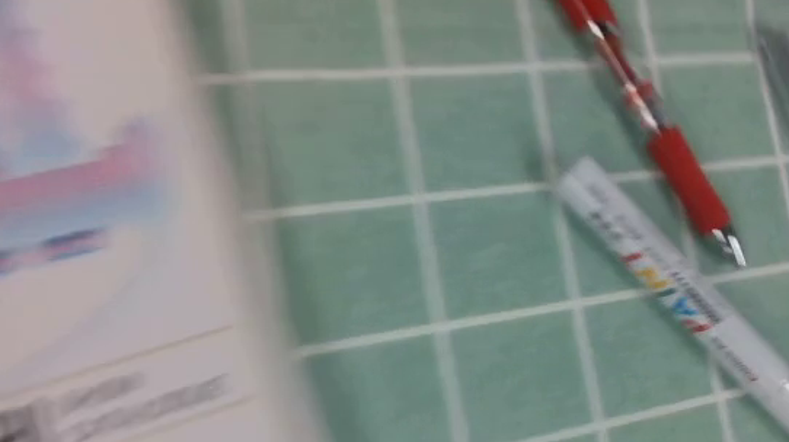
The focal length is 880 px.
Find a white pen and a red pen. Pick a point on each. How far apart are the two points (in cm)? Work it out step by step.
White pen: pixel (632, 237), depth ≈ 25.2 cm
Red pen: pixel (590, 13), depth ≈ 26.4 cm
Offset across the image ≈ 6.9 cm
Depth offset = 26.4 - 25.2 = 1.2 cm
Distance = √(offset across the image² + depth offset²) = √(6.9² + 1.2²) = 7.0 cm
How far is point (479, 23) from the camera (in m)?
0.270
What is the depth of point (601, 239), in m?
0.261
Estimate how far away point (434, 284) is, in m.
0.247
